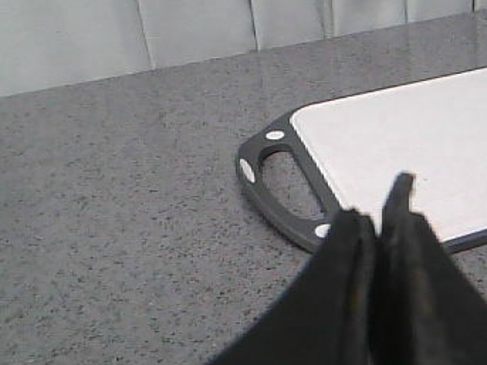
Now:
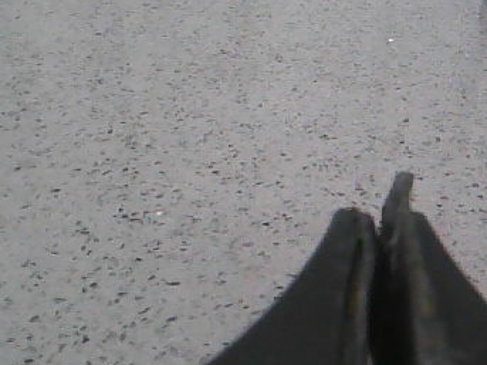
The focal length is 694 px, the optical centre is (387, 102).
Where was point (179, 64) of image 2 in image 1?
out of view
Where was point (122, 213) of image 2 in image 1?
out of view
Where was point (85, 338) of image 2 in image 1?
out of view
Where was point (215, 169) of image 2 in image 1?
out of view
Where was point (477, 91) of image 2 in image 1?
hidden
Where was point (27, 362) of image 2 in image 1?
out of view
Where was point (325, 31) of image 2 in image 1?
[82, 316]
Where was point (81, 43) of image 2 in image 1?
out of view
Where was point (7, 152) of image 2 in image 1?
out of view
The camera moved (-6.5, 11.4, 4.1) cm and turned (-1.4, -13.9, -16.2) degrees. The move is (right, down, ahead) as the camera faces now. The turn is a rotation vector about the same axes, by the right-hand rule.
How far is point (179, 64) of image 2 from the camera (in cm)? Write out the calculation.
In image 1: out of view, so can't triangulate
Depth by eye ≈ 34.5 cm
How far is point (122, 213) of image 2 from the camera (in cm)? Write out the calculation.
In image 1: out of view, so can't triangulate
Depth by eye ≈ 23.7 cm
